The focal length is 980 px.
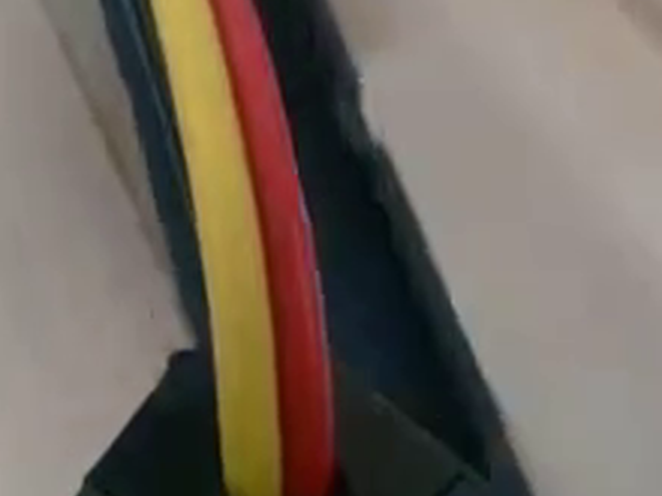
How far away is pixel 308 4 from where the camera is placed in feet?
0.897

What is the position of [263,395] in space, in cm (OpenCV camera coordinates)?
(-0.5, 1.1, 7.6)

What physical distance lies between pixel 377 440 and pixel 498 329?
0.158 m

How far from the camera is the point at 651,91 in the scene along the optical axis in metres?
0.257

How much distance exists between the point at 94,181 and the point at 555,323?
12.0 cm

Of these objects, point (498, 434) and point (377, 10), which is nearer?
point (498, 434)

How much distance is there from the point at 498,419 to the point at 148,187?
0.104 metres

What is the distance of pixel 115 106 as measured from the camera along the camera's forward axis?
266 mm

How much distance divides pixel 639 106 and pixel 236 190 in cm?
19.8

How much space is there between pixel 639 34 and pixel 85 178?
14.6 centimetres

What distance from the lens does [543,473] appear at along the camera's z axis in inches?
8.90

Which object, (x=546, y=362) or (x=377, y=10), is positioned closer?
(x=546, y=362)

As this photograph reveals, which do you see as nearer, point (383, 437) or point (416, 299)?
point (383, 437)

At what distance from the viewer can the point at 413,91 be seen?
26.2 cm

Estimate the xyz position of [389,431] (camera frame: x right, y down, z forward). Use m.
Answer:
(0.005, 0.016, 0.087)

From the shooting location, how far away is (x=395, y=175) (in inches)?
9.97

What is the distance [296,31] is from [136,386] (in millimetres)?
105

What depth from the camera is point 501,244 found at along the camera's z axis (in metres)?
0.246

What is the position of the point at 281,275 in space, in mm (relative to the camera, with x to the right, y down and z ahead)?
(-4, 2, 79)

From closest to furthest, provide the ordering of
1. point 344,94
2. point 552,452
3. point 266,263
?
point 266,263
point 552,452
point 344,94

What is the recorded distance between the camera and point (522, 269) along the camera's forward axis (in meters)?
0.243

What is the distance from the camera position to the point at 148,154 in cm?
25.8

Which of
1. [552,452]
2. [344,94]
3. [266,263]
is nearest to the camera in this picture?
[266,263]
